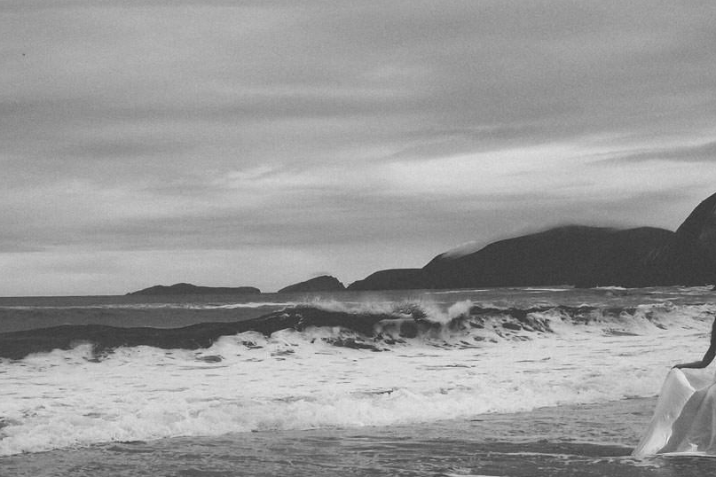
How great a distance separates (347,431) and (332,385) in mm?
5371

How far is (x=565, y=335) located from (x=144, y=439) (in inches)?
906

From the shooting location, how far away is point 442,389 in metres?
17.9

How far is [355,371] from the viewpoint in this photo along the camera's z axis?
2149cm

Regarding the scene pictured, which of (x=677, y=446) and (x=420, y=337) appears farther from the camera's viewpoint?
(x=420, y=337)

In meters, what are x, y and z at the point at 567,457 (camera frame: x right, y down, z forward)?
(2.25, 2.35, 10.97)

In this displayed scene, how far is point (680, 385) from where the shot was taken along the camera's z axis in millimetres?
11049

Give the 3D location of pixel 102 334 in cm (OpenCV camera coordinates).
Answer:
(-721, 272, 2969)

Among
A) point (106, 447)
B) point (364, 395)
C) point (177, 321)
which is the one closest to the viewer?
point (106, 447)

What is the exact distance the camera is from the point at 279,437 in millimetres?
13034

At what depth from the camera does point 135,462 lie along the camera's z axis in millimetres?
11156

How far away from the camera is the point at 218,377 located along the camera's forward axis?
20.5m

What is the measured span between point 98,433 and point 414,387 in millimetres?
6887

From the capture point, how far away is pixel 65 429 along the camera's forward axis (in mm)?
12936

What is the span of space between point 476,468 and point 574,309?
3105 cm

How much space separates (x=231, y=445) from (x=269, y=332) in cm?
1713

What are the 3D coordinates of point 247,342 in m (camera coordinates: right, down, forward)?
(-2.81, 2.68, 26.74)

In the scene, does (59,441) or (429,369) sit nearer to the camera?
(59,441)

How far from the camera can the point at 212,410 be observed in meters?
14.4

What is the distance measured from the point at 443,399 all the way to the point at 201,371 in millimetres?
7072

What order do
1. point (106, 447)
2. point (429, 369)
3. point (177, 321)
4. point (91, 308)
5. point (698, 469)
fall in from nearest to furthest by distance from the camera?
point (698, 469) → point (106, 447) → point (429, 369) → point (177, 321) → point (91, 308)

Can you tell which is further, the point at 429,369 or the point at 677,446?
the point at 429,369

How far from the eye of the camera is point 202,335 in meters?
27.8
